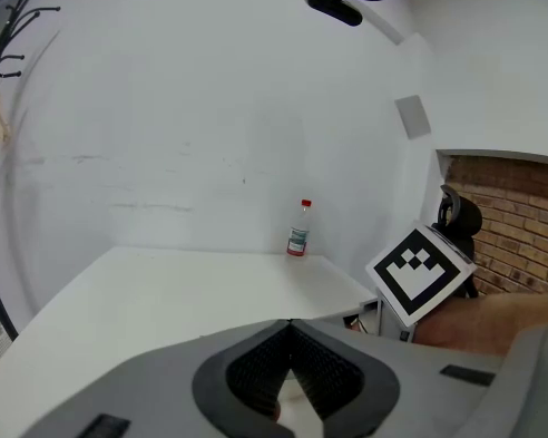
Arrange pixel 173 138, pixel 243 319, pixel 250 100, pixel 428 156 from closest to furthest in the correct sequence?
pixel 243 319
pixel 173 138
pixel 250 100
pixel 428 156

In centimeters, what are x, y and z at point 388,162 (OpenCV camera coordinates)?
(59.9, -31.4, 76.0)

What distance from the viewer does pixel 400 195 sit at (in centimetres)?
82.9

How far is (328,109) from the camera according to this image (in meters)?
0.618

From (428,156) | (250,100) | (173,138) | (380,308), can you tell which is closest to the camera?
(380,308)

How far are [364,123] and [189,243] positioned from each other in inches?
35.89

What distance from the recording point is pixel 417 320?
3.28 inches

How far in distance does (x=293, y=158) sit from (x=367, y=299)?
54.5 cm

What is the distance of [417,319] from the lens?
0.274 ft

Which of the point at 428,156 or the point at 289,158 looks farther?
the point at 428,156

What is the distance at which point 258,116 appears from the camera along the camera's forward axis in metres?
0.555

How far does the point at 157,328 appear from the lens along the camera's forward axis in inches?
9.06

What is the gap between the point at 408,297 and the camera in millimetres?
95

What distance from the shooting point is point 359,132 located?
2.224ft

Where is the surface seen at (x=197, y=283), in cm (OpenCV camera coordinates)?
(-19.4, 16.0, 39.0)

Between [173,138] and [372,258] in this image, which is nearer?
[173,138]

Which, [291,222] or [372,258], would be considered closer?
[291,222]

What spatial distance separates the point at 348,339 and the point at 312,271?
1.685 ft

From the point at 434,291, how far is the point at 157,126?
2.383ft

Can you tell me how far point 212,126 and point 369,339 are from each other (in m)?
0.641

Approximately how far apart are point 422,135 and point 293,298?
108.4 centimetres

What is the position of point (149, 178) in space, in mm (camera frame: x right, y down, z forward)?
(-411, -137, 493)

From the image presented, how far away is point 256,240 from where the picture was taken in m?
0.633
